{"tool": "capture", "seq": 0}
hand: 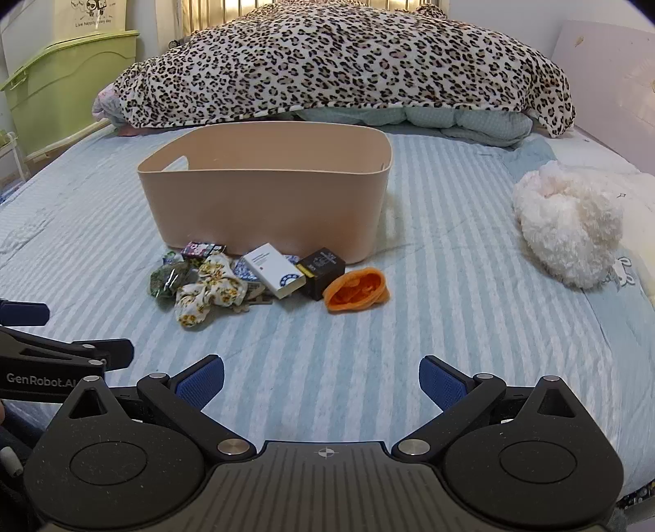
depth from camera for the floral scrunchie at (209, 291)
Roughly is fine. about 270 mm
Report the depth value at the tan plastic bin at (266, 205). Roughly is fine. about 288 mm
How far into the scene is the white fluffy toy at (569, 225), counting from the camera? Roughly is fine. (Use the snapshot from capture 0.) about 288 mm
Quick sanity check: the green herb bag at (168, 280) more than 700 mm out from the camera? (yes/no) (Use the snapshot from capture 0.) no
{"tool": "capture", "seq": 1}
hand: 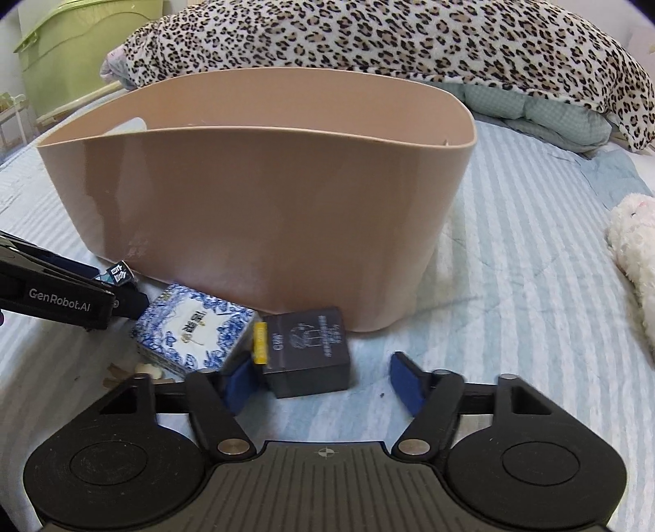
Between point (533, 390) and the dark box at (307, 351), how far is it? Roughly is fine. about 93 mm
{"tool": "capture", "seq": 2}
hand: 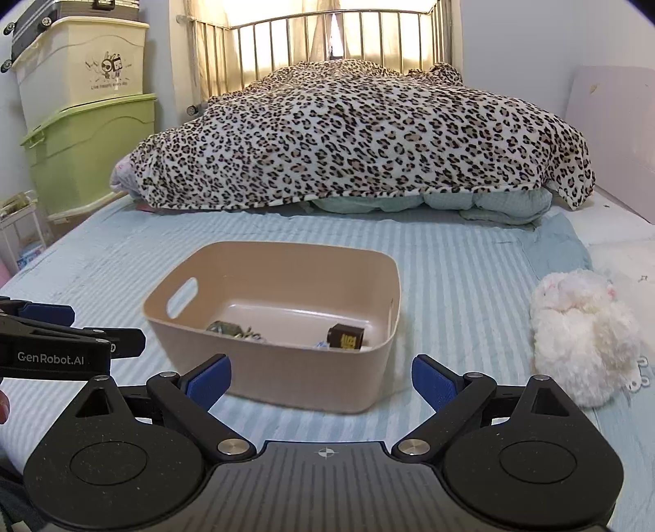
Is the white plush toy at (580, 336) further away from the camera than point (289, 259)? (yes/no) no
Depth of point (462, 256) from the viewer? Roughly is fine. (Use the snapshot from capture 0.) about 354 mm
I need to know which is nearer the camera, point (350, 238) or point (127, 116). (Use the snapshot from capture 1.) point (350, 238)
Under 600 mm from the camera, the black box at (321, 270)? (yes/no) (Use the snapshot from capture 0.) yes
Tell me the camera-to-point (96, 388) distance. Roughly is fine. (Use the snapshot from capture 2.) about 71 mm
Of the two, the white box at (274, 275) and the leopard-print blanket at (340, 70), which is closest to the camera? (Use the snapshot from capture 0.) the white box
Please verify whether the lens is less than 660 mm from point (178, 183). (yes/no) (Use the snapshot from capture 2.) no
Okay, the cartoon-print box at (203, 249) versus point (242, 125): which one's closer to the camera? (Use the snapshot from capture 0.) the cartoon-print box at (203, 249)
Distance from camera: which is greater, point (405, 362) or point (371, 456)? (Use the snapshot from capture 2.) point (405, 362)
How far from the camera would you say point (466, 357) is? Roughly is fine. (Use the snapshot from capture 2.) about 379 mm
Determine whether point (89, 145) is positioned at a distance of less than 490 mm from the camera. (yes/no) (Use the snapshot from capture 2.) no
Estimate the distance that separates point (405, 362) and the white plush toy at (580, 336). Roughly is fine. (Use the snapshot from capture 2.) about 237 mm
